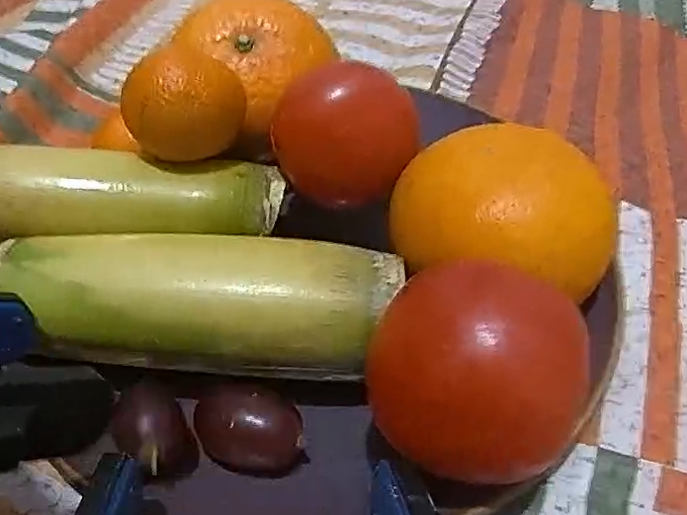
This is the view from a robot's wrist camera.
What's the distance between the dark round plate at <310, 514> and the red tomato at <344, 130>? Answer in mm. 102
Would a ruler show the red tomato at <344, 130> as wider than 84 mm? no
